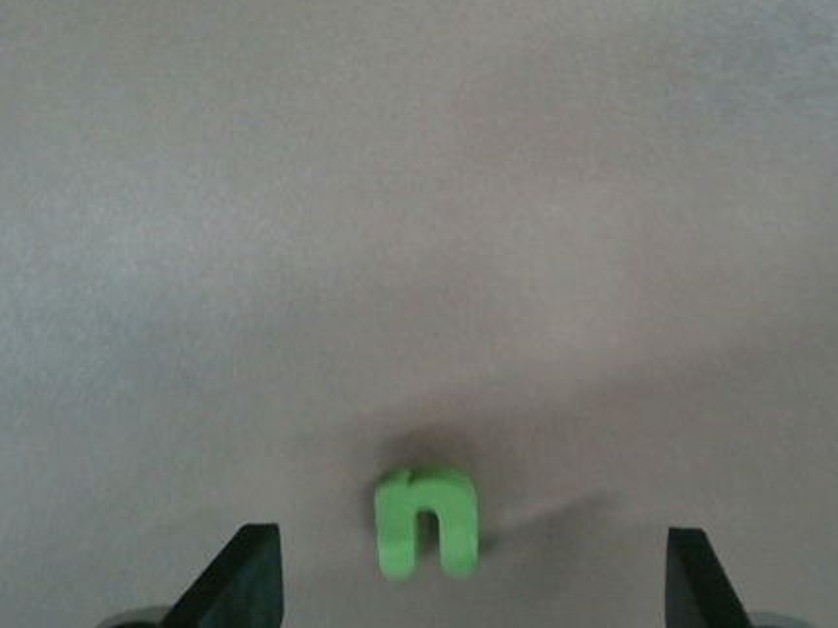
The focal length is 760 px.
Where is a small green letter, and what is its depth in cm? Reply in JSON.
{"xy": [442, 490], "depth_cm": 17.1}
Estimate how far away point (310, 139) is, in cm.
16.6
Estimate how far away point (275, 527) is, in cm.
15.1
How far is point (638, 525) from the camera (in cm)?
18.0
